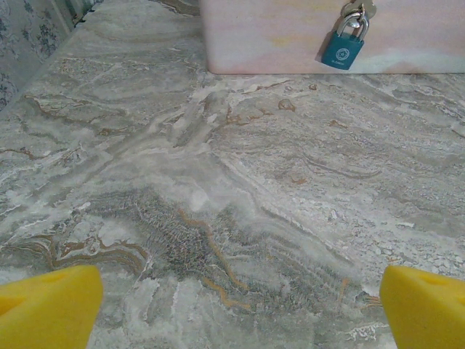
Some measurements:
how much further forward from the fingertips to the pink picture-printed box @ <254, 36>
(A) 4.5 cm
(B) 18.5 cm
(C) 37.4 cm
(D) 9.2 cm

B

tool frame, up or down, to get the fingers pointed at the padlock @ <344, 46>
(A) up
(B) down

A

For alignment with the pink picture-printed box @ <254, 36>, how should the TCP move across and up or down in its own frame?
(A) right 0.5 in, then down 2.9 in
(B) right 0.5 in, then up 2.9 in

B

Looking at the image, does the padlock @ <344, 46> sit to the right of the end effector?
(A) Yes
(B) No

A

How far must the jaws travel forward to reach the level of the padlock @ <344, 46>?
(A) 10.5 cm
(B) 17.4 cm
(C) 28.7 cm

B

